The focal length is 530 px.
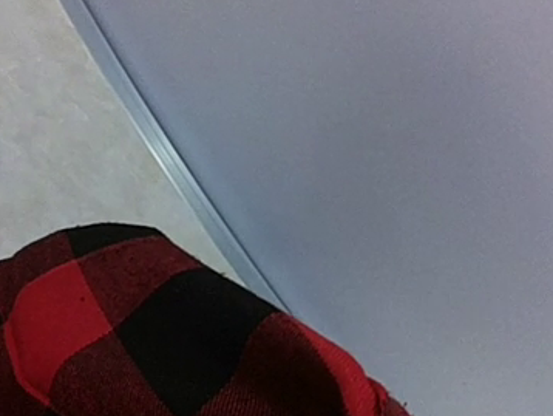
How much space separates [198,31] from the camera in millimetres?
274

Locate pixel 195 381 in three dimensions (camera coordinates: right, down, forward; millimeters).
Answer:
(-20, 42, 123)

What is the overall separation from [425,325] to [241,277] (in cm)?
10.7

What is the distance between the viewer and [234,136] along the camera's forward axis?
0.291m

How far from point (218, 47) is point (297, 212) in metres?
0.100

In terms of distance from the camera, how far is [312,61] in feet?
0.816

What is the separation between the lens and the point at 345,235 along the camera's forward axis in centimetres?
28.3

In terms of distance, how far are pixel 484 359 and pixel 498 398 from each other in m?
0.032

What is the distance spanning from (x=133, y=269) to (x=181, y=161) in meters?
0.156

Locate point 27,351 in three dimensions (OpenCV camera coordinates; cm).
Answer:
(-7.7, 4.4, 14.6)

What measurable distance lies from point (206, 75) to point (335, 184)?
3.68 inches

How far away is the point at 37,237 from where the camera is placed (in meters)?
0.221

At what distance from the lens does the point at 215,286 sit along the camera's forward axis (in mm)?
136

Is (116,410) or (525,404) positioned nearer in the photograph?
(116,410)

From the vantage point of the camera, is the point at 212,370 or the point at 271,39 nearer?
the point at 212,370

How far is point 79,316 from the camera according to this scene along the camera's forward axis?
147mm

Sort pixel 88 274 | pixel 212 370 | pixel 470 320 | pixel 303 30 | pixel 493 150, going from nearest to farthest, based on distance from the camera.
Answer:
pixel 212 370 → pixel 88 274 → pixel 493 150 → pixel 303 30 → pixel 470 320

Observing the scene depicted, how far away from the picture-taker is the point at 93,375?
13.5cm

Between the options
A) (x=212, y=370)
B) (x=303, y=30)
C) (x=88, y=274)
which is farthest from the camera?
(x=303, y=30)

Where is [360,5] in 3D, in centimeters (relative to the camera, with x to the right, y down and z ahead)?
(3.7, -9.2, 22.5)

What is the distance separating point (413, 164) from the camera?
0.246 m

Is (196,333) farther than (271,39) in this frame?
No

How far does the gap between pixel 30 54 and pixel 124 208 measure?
0.096m
